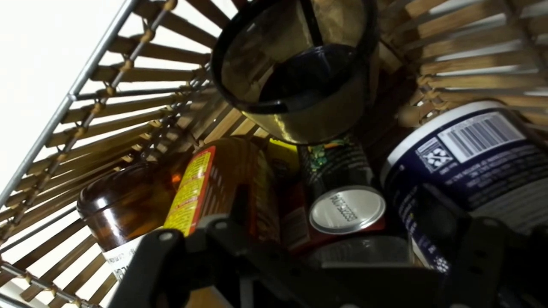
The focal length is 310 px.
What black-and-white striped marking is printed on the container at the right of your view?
A barcode
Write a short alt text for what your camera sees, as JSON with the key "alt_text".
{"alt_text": "A robot gripper reaching towards bottles and other containers in a slatted basket"}
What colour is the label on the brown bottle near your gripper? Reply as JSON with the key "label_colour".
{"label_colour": "yellow"}
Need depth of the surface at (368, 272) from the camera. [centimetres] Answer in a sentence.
It's about 9.3 cm away.
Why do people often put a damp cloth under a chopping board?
To stop it slipping
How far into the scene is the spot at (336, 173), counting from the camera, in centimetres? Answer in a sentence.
I'd estimate 17.9 cm.
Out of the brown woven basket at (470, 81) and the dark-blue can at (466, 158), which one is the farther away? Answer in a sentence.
The brown woven basket sits farther back.
